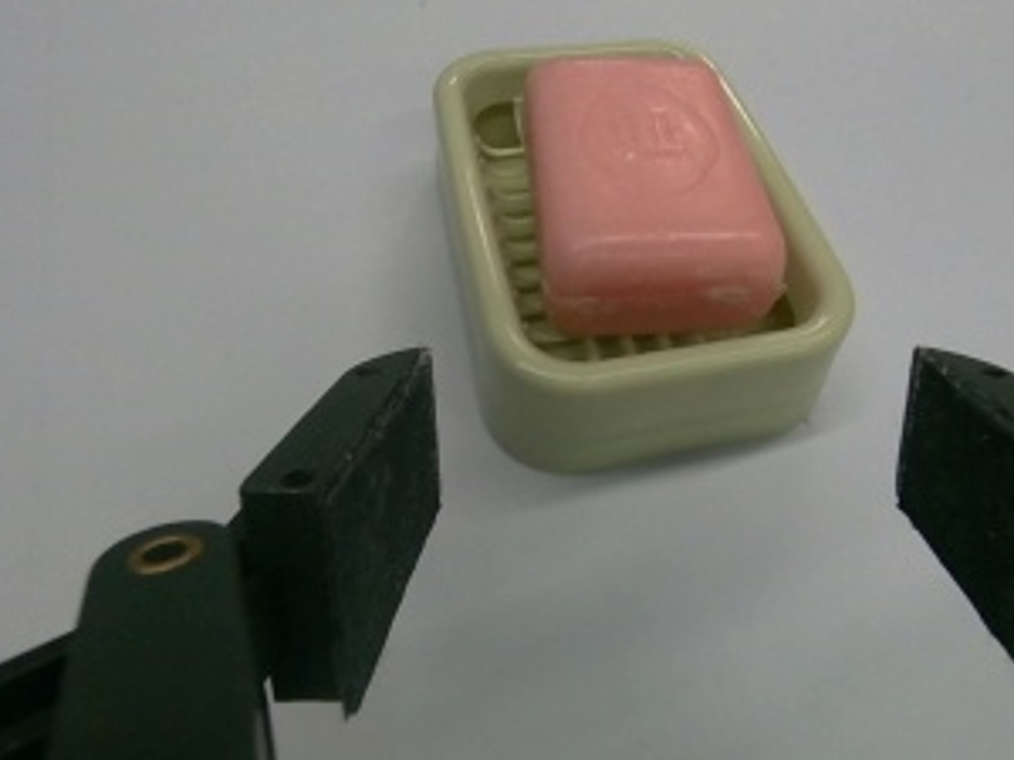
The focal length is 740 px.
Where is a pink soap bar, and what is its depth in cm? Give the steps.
Location: (657, 228)
Edge pixels: (534, 205), (759, 180)
Size in pixels = sqrt((759 - 534)**2 + (205 - 180)**2) = 226 px
Physical size ~ 5.1 cm
Depth = focal length * physical size / size in pixels = 740 * 5.1 / 226 = 16.7 cm
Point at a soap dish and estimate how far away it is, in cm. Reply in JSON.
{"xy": [610, 400], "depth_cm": 14.9}
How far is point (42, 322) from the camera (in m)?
0.183
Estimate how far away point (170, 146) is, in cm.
22.6
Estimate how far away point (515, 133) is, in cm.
22.1
